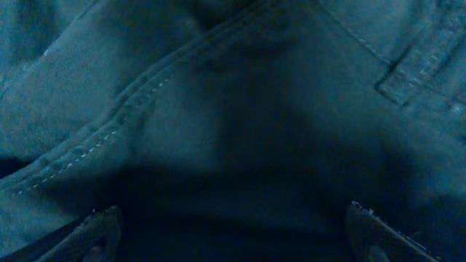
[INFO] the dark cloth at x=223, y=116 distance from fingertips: 4.8 cm.
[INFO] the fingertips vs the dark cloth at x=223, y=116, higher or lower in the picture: Lower.
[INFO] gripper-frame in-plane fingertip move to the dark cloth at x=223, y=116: 0.5 cm to the left, then 2.7 cm up.
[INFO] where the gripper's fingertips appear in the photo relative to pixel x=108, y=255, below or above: Above.
